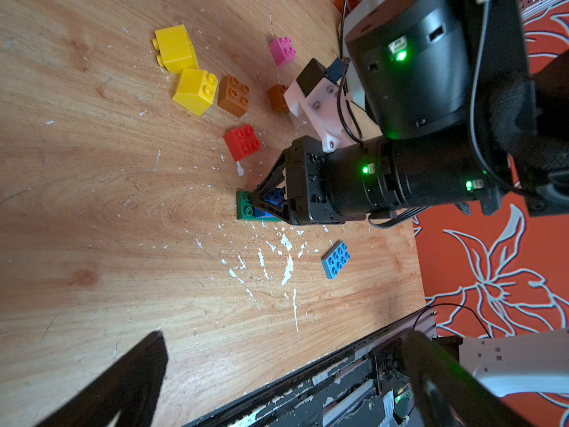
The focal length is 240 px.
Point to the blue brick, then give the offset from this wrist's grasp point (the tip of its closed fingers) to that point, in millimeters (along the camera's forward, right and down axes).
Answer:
(275,197), offset (158, -9, -64)

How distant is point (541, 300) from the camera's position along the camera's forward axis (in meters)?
0.57

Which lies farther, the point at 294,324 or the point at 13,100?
the point at 294,324

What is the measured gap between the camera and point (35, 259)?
0.16m

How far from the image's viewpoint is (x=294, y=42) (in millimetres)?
423

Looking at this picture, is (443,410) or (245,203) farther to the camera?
(245,203)

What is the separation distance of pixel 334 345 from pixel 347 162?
0.921 ft

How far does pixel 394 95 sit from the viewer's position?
13.9cm

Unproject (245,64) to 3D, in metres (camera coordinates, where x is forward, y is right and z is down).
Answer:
(0.325, -0.054, -0.194)

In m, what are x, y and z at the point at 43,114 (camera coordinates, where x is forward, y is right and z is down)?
(0.170, -0.176, -0.068)

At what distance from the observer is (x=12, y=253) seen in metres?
0.15

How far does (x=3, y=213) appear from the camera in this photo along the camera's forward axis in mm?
150

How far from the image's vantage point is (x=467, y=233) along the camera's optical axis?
2.199 feet

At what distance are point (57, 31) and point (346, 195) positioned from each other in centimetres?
26.2

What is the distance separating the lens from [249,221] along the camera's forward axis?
0.29 m

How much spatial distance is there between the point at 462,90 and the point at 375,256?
414 millimetres

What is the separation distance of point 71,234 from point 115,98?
4.45 inches

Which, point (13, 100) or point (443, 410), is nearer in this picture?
point (443, 410)
